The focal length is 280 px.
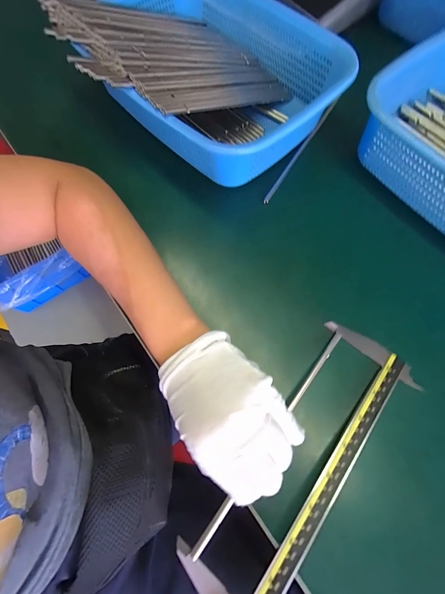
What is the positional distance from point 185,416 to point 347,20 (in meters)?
0.545

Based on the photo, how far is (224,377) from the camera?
7.77 inches

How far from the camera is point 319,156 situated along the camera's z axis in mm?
338

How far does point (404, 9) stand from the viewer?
1.144 feet

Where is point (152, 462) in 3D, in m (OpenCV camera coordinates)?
(-0.077, 0.181, 0.310)

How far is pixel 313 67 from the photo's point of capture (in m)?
0.308

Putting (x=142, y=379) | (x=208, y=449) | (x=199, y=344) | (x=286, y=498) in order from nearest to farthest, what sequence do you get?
(x=208, y=449) < (x=199, y=344) < (x=286, y=498) < (x=142, y=379)

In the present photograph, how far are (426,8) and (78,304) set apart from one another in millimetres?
1054

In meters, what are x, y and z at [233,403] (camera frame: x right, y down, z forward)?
(0.006, 0.069, 0.184)

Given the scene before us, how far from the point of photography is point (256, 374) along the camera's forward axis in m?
0.204

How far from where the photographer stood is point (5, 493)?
180mm

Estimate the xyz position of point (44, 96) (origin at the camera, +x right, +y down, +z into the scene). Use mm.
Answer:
(-311, -349, 457)

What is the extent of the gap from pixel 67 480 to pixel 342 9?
62.9 cm

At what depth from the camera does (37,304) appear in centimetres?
93.1

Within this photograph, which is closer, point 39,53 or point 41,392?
point 41,392

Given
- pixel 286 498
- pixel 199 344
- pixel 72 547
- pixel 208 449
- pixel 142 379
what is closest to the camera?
pixel 208 449

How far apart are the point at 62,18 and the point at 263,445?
1.360 feet

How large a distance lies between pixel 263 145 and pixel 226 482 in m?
0.263

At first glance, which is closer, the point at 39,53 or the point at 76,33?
the point at 76,33

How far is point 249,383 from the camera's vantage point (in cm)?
19.7

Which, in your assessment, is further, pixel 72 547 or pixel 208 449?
pixel 72 547

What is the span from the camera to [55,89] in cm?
44.4

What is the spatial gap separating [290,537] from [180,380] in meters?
0.135
